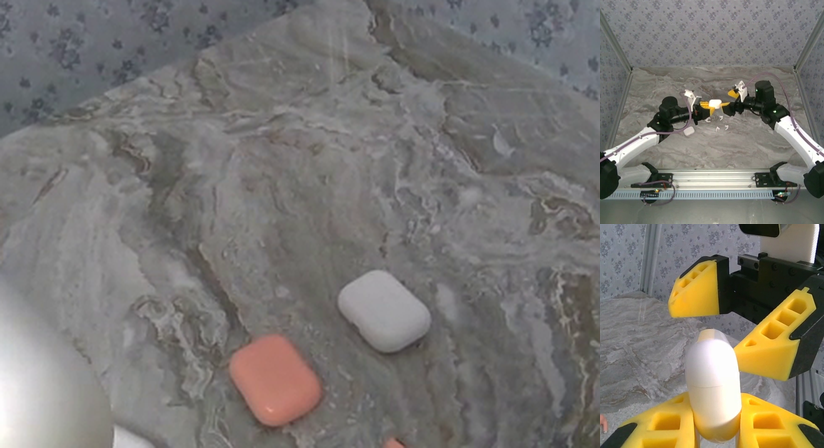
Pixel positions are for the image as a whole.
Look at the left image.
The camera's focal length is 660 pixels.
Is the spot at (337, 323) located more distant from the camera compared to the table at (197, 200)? no
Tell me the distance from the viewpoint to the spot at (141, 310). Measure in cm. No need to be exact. around 48 centimeters
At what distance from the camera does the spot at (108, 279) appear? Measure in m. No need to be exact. around 0.50 meters
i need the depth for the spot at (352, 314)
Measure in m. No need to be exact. around 0.44 meters
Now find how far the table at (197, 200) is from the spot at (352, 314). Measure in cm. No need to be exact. around 19 centimeters
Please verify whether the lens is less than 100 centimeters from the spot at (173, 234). yes
